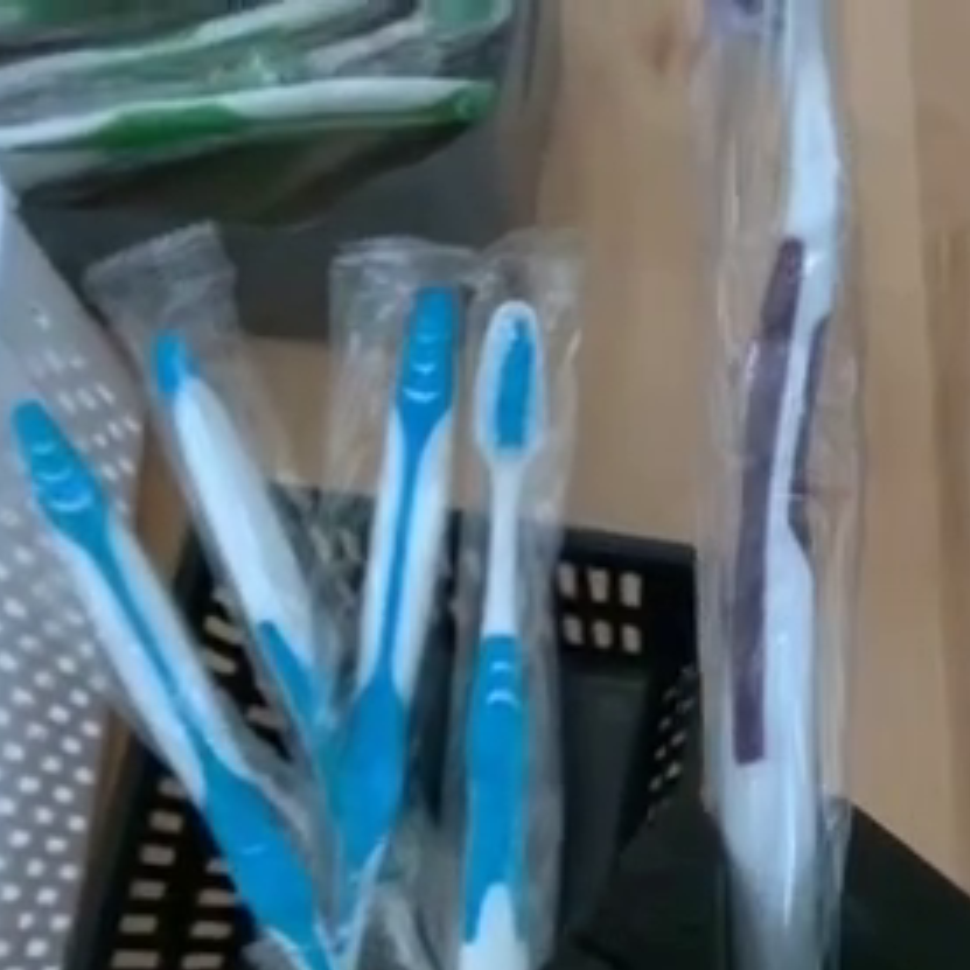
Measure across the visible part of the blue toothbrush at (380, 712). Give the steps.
Physical size: about 13.1 cm
Endpoints: (344, 953), (445, 288)
Size in pixels = sqrt((445 - 344)^2 + (953 - 288)^2) = 673 px
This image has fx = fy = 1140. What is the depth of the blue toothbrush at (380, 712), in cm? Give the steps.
Distance from the camera = focal length * physical size / size in pixels = 1140 * 13.1 / 673 = 22.2 cm
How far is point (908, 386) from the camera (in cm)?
29.6
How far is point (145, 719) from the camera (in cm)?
21.5
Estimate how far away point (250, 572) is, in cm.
22.3
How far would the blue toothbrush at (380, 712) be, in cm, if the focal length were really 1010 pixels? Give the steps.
Distance from the camera = focal length * physical size / size in pixels = 1010 * 13.1 / 673 = 19.7 cm
